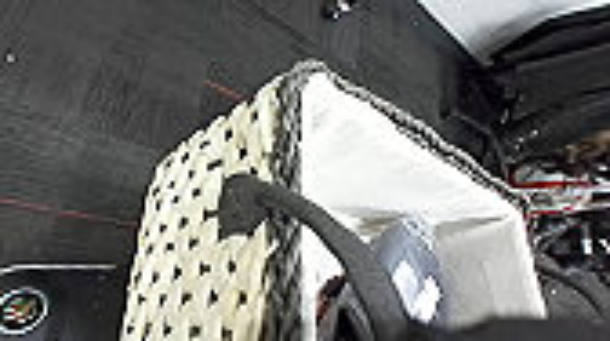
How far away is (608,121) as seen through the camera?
1.30 metres

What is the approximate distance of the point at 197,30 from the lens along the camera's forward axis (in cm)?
95.2

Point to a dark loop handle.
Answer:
[324, 226]

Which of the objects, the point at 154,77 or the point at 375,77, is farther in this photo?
the point at 375,77

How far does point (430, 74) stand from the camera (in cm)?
186.0

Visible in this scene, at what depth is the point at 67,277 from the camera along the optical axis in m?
0.66

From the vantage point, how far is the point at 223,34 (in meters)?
1.01

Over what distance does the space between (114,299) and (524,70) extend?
1839mm

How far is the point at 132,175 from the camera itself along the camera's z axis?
76.8 centimetres

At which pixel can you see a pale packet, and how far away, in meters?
[412,273], 0.367 meters

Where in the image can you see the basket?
[205,263]

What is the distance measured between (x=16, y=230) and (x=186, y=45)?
608mm

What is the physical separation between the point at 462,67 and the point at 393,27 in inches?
29.76

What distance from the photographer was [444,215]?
0.42 metres

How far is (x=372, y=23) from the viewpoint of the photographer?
1561mm

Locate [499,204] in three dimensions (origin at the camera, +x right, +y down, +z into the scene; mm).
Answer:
(238, 31, 389)

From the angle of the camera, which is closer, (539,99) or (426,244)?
(426,244)

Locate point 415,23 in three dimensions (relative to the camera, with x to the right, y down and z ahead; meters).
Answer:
(0.650, -0.884, 1.834)

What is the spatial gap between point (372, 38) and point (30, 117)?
1362 millimetres

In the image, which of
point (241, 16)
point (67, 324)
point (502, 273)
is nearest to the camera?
point (502, 273)
